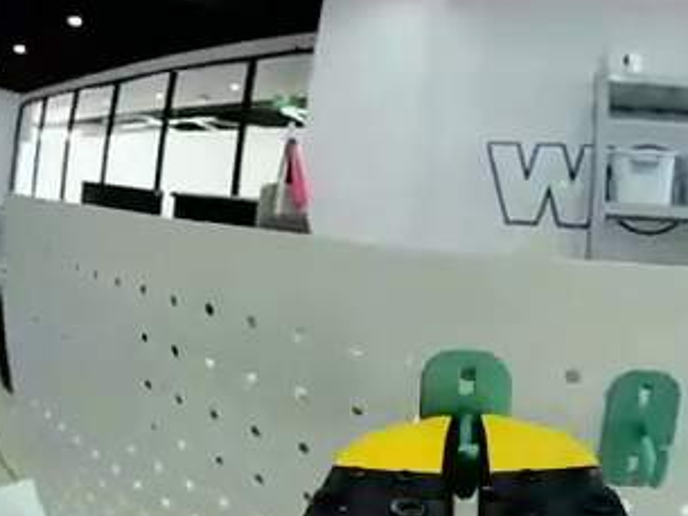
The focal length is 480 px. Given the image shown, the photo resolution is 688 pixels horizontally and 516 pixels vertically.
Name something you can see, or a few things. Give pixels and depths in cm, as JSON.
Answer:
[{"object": "green hook", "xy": [463, 393], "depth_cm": 12.7}, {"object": "plate", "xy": [190, 384], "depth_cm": 22.5}]

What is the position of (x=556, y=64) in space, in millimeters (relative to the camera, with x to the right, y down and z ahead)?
(1145, -1076, 2290)

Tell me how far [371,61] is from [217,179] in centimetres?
194.8

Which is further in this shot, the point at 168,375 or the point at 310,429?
the point at 168,375

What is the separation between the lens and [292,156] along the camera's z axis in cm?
260.8

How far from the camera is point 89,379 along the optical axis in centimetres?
27.9

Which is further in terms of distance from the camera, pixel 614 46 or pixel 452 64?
pixel 452 64

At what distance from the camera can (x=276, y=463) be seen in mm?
202

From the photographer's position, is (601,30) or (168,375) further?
(601,30)

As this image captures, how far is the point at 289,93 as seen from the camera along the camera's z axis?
11.958 feet

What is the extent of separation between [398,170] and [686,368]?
2.466m

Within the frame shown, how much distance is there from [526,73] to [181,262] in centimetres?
260.8

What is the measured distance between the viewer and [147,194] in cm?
285.8

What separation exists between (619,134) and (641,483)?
2510 millimetres

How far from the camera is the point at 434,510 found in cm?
7.1

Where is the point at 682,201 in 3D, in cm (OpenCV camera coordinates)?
(141.9, -21.1, 164.3)

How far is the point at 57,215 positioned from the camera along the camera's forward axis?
0.289 m

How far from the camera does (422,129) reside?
2502mm
